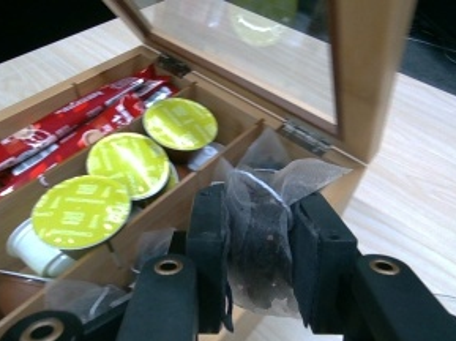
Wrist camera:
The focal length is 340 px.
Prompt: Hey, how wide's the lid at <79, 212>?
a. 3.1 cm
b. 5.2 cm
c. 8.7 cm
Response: b

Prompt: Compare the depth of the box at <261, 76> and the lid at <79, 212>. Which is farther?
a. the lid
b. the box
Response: b

